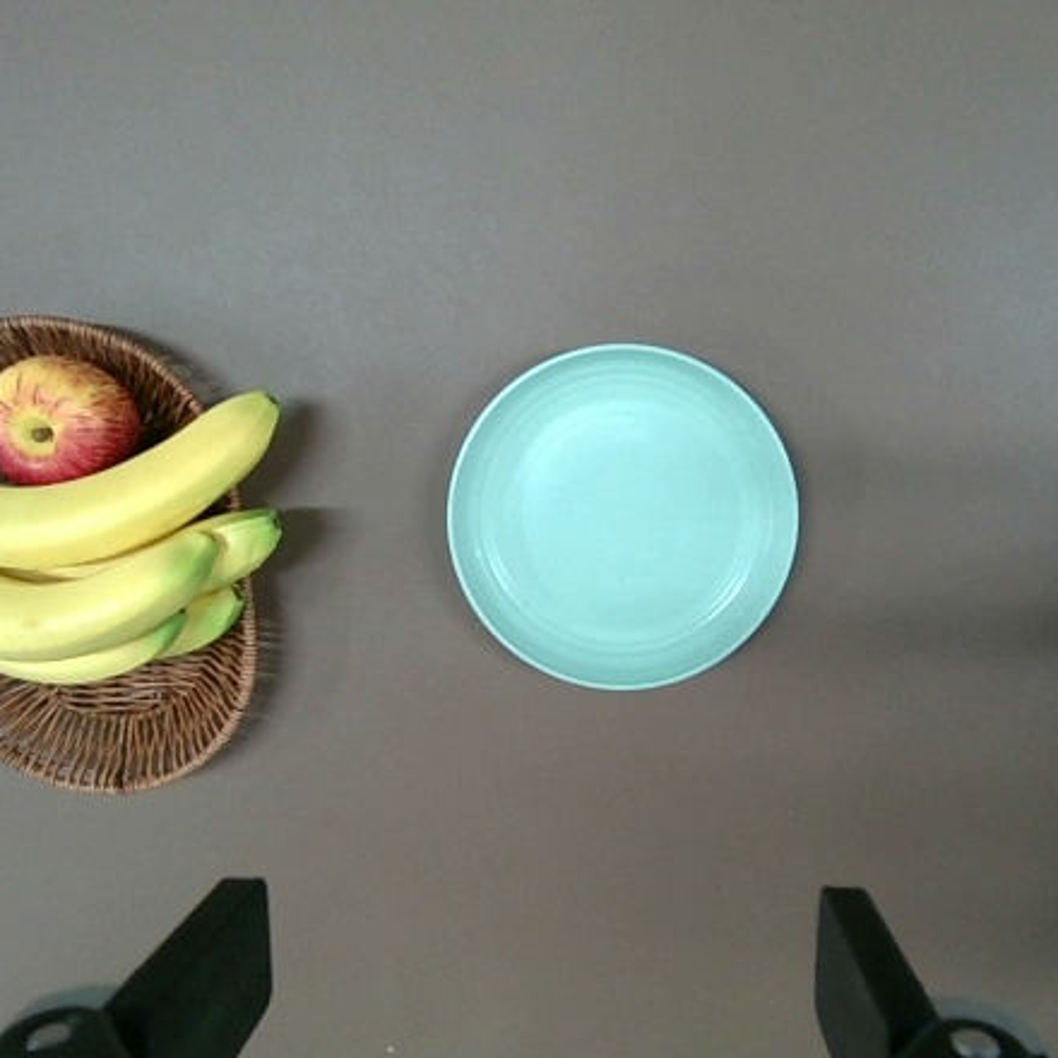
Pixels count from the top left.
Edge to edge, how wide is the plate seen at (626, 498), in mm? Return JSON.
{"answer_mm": 199}
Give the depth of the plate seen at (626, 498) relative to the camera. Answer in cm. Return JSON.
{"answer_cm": 55}
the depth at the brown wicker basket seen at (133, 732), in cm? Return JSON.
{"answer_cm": 58}
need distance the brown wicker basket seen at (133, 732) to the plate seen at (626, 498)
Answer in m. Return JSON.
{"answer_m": 0.34}
